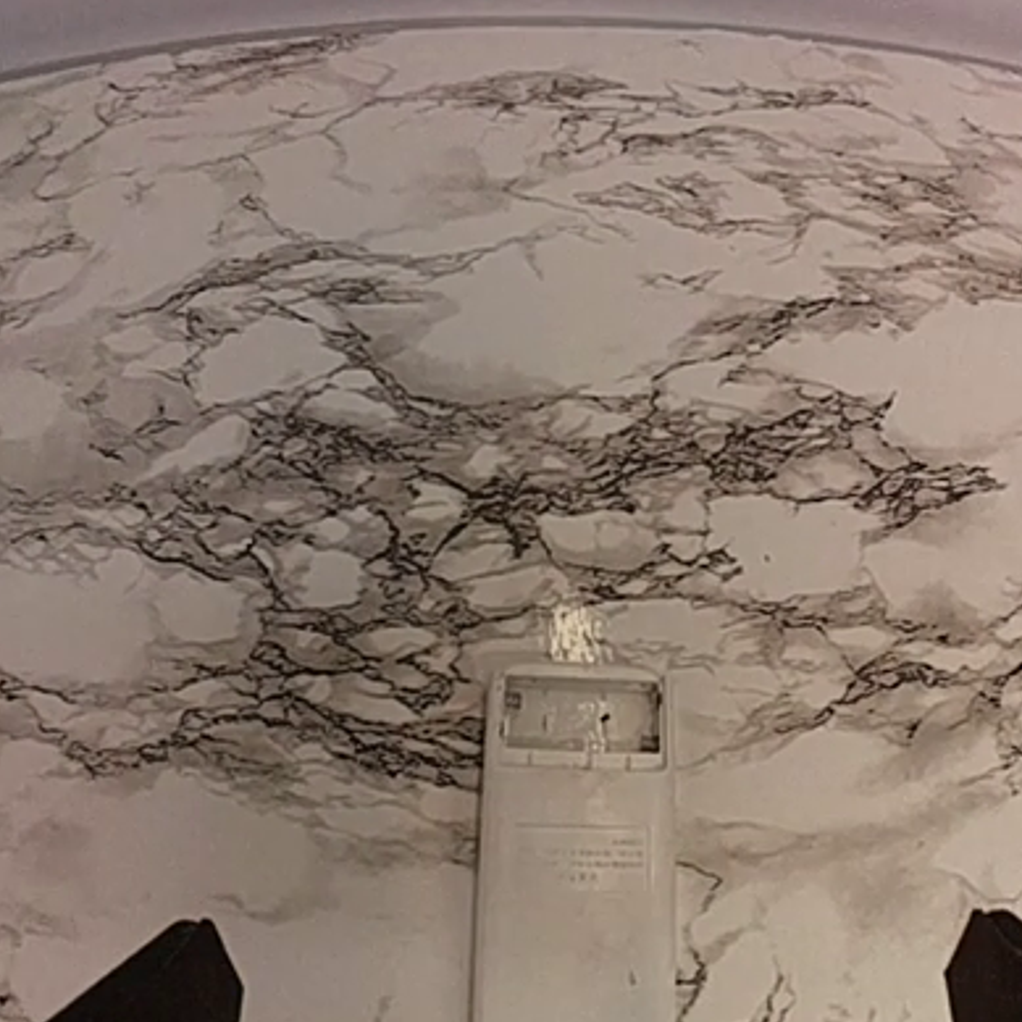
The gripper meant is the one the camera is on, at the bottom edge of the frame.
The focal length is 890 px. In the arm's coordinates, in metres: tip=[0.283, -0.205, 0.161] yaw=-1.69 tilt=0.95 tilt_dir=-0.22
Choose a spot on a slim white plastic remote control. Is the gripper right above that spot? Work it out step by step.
Slim white plastic remote control: at (576, 792)
Going straight down, the gripper lands at: (526, 984)
Error right in the picture ≈ 0.013 m
Error up in the picture ≈ 0.054 m
Picture right, in the arm's axes = (cos(yaw), sin(yaw)) = (cos(-1.69), sin(-1.69)) = (-0.119, -0.993)
Picture up, in the arm's axes = (-sin(yaw), cos(yaw)) = (0.993, -0.119)
Move = error right * picture right + error up * picture up = 0.013 * (-0.119, -0.993) + 0.054 * (0.993, -0.119) = (0.052, -0.019) m
New position = tip + move = (0.283, -0.205) + (0.052, -0.019) = (0.335, -0.224) m
Length of the move = sqrt(0.052^2 + (-0.019)^2) = 0.055 m
Lined up (within 0.02 m)? 0.055 >= 0.02, so no
